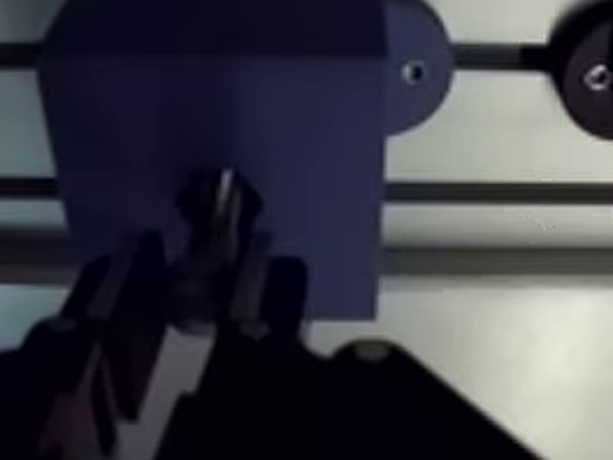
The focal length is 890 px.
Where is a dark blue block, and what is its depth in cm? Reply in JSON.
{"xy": [214, 45], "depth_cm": 18.2}
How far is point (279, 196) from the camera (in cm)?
19.9
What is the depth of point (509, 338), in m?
0.314
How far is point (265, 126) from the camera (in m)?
0.188
